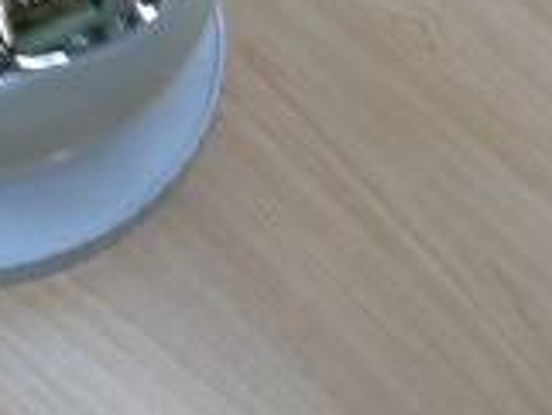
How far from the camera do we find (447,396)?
0.783 ft

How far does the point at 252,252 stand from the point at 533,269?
0.10m

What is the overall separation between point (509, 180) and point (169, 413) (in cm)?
14.9

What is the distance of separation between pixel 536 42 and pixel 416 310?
126 millimetres

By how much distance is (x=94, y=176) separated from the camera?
0.22m

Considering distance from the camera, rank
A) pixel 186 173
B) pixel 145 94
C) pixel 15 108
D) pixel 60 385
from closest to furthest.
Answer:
pixel 15 108
pixel 145 94
pixel 60 385
pixel 186 173

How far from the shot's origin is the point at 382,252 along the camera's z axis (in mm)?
252

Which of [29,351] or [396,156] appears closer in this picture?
[29,351]

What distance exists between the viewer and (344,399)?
0.23 metres

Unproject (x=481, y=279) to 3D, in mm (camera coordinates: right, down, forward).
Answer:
(69, 25, 259)

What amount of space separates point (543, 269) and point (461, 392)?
0.189 feet

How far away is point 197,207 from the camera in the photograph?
9.37 inches

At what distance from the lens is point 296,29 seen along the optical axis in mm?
276

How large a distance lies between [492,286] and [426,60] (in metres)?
0.09

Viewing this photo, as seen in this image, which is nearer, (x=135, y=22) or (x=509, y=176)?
(x=135, y=22)

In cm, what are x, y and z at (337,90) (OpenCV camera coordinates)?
(2.1, -4.0, 27.1)

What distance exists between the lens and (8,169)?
168 millimetres

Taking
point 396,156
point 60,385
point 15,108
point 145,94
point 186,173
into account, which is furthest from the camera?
point 396,156

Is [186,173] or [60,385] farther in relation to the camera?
[186,173]

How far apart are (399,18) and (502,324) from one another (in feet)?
0.39

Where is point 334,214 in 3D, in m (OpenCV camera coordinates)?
(0.019, 0.003, 0.252)

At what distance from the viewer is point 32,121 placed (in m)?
0.15

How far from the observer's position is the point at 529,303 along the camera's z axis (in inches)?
10.28
